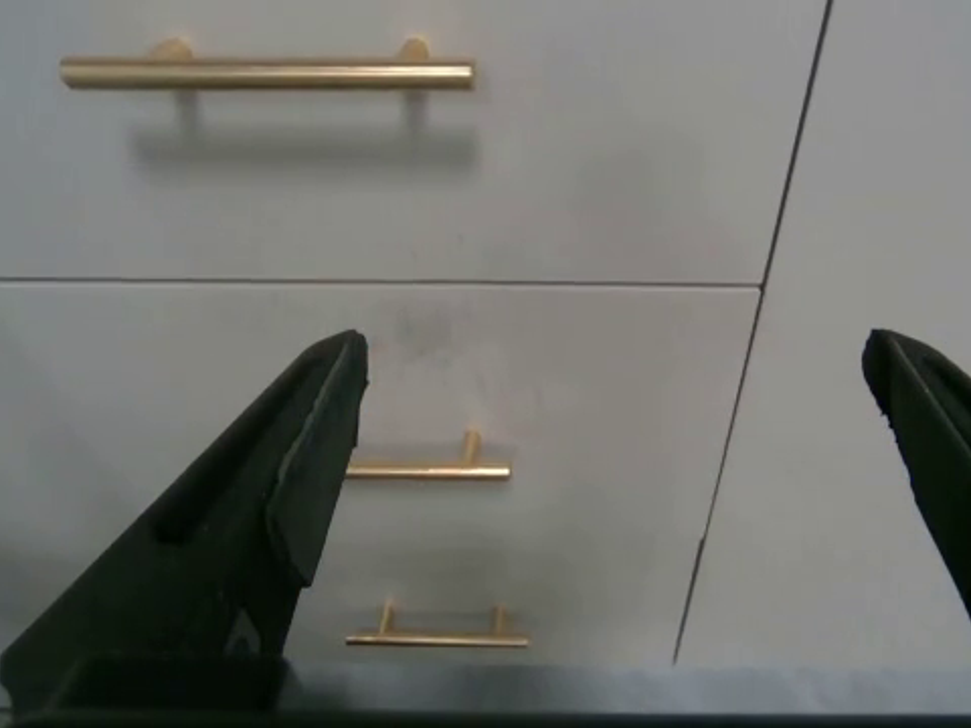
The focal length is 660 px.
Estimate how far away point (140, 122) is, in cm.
26.6
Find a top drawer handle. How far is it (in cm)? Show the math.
Pixel: (166, 69)
Edge pixels: (61, 64), (474, 64)
Apparent span = 474 - 61 = 413 px
True span ≈ 14.4 cm
Distance from the camera = focal length * true span / apparent span = 660 * 14.4 / 413 = 23.0 cm
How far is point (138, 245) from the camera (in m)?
0.306
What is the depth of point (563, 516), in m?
0.468
